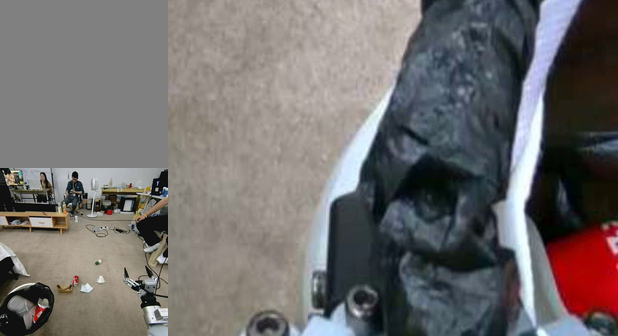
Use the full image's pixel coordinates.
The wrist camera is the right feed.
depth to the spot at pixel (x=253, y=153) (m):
0.50
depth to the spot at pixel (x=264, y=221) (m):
0.47
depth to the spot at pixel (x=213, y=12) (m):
0.55
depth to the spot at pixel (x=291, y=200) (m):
0.49
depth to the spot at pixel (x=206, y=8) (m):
0.54
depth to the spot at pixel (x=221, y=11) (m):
0.55
